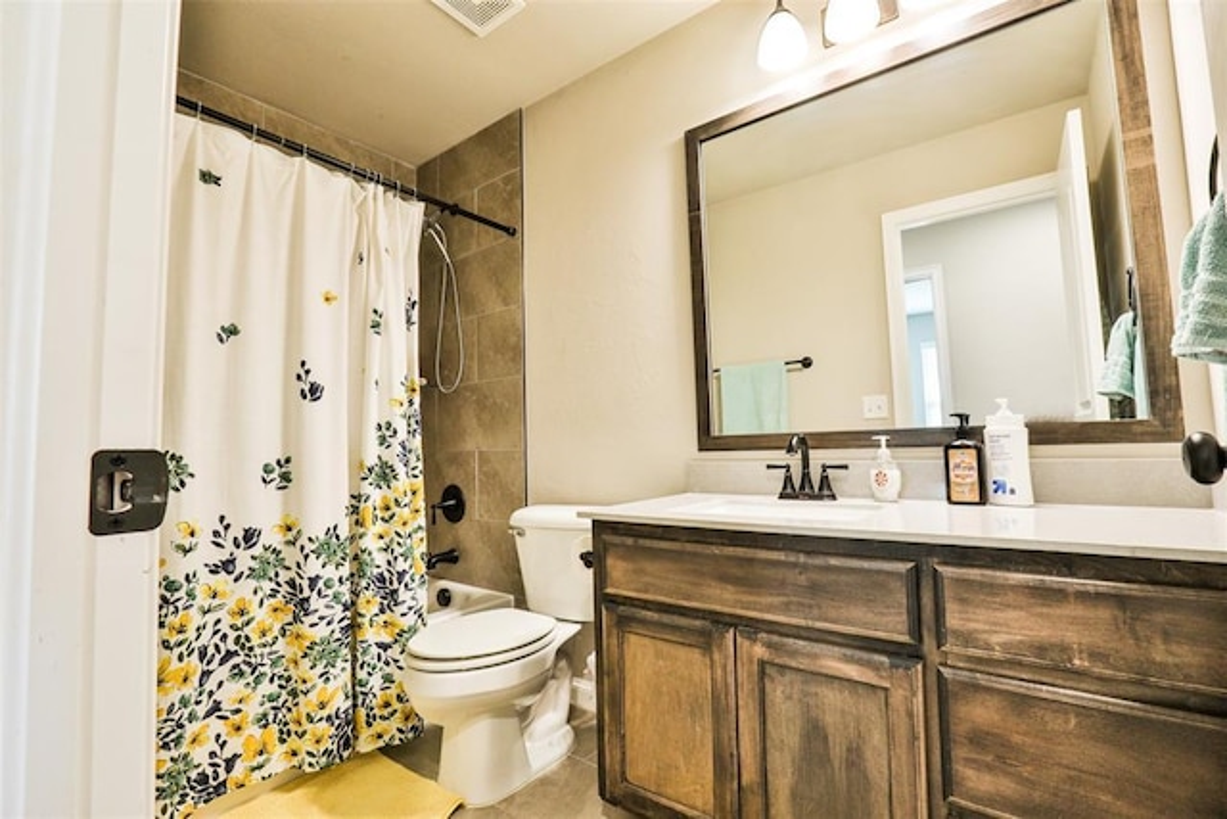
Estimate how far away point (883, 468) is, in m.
1.43
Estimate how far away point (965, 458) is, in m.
1.31
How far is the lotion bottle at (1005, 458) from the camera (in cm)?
125.4
